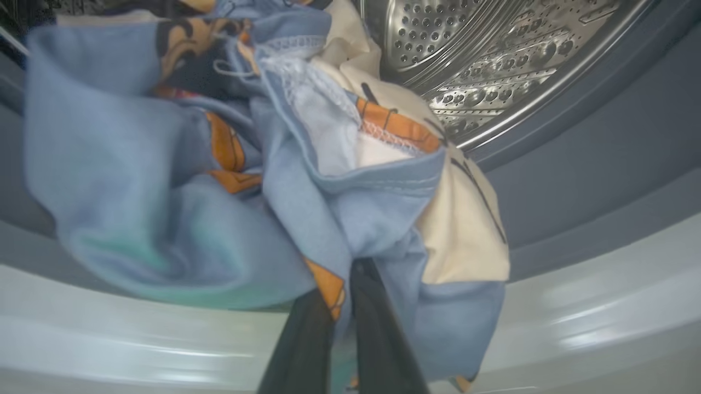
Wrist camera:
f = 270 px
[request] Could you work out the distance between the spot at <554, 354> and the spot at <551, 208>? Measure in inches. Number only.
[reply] 3.9
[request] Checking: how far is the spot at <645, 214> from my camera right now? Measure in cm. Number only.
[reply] 8.3
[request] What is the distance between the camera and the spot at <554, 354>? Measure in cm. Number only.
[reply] 14.5
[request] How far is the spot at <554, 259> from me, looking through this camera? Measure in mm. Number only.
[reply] 98
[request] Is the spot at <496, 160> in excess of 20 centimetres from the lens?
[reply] no
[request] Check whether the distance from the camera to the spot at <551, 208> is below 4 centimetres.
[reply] no
